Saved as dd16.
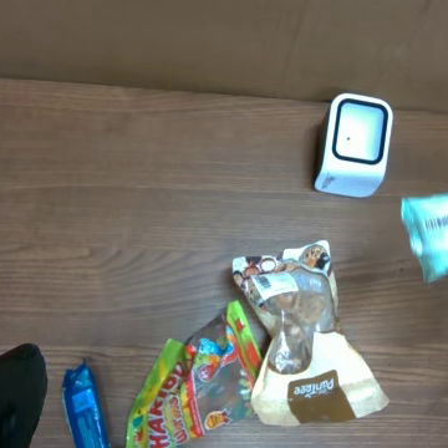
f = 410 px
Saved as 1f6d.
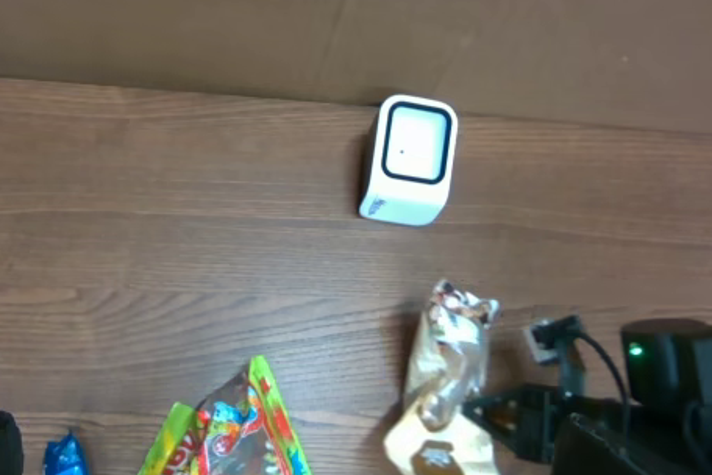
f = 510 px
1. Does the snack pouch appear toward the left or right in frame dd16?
right
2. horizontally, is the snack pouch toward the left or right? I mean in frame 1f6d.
left
